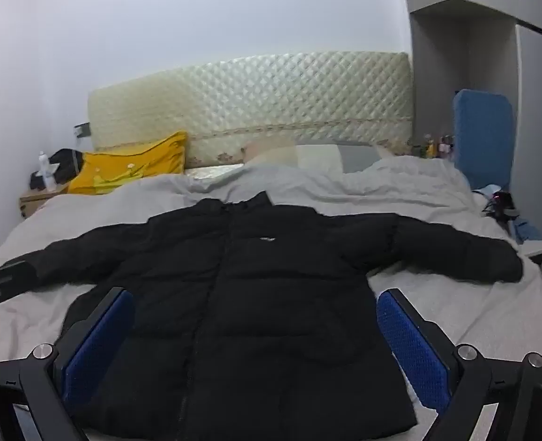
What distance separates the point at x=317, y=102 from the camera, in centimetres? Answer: about 122.4 centimetres
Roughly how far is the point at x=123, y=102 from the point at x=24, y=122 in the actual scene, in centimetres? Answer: about 70.1 centimetres
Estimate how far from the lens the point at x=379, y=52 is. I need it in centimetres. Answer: about 110.8 centimetres
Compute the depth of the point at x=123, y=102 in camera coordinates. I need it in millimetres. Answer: about 1229 millimetres
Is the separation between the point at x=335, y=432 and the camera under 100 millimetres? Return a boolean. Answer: false
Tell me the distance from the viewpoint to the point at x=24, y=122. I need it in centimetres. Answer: about 113.9 centimetres
